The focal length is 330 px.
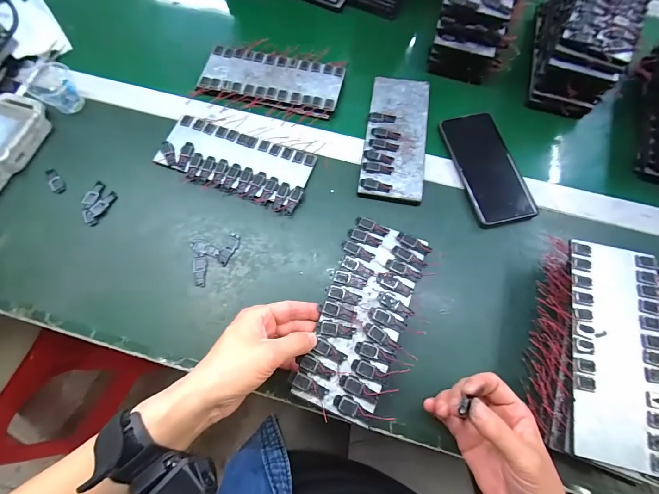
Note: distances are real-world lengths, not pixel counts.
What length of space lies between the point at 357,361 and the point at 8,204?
1.555ft

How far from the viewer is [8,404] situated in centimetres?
64.3

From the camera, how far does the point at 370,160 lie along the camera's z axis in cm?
43.3

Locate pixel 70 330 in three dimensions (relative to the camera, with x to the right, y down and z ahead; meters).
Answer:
(-0.285, 0.092, 0.366)

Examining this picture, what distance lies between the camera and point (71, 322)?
371mm

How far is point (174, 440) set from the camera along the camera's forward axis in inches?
10.25

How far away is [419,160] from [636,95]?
1.096ft

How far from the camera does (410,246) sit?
0.370m

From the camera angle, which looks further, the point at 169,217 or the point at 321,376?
the point at 169,217

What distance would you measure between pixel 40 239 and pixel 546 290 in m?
0.586

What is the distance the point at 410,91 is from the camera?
478 mm

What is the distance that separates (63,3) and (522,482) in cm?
86.7

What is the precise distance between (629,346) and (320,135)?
1.352 ft

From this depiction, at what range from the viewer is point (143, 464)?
248 millimetres

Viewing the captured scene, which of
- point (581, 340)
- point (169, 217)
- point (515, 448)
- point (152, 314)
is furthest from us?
point (169, 217)

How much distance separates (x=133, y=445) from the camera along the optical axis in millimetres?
241

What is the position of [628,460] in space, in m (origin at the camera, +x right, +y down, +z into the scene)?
(0.250, 0.178, 0.279)

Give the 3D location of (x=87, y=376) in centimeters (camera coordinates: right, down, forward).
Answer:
(-74.0, 39.6, 101.6)

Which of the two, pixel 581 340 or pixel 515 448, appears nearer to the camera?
pixel 515 448

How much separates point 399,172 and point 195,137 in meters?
0.276

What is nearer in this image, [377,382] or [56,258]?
[377,382]

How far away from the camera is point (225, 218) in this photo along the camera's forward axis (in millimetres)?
417

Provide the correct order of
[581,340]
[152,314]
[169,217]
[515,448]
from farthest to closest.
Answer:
1. [169,217]
2. [152,314]
3. [581,340]
4. [515,448]
